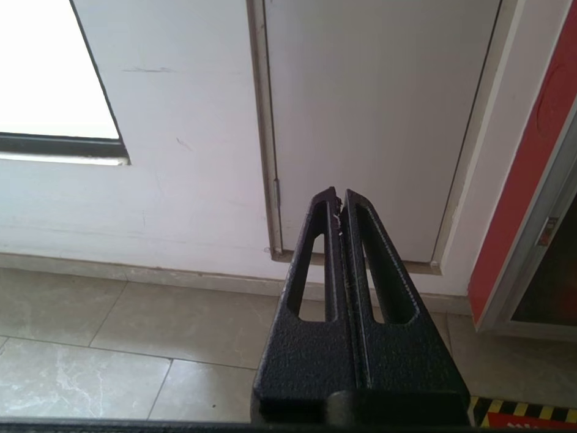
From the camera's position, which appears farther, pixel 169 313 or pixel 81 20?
pixel 169 313

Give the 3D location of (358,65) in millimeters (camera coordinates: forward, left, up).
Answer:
(938, -167, 358)

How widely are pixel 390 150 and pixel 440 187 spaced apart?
18.8 centimetres

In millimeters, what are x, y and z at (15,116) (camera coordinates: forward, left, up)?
(1270, 846, 311)

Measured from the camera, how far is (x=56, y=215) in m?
1.41

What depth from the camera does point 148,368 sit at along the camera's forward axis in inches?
50.91

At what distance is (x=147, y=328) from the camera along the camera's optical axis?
1.40 m

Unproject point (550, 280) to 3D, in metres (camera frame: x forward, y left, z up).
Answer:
(0.989, -0.671, -0.163)

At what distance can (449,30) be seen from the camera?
0.86 metres

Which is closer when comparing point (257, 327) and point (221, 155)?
point (221, 155)

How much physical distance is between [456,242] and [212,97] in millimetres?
816

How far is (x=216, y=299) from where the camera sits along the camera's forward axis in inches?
57.91

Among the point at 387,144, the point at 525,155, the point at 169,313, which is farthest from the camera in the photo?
the point at 169,313

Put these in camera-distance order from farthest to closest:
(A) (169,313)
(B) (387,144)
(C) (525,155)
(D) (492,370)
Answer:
(A) (169,313), (D) (492,370), (B) (387,144), (C) (525,155)

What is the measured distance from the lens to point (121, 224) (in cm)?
138.9

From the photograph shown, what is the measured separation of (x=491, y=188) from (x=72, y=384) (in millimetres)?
1380

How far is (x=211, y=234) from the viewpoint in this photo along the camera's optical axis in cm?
134.1

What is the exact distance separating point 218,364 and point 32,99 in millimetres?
988

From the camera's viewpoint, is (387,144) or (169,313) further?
(169,313)

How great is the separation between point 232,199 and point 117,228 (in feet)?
1.53

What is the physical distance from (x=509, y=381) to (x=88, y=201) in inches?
57.51

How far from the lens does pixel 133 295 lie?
59.24 inches

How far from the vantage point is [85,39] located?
0.99 meters
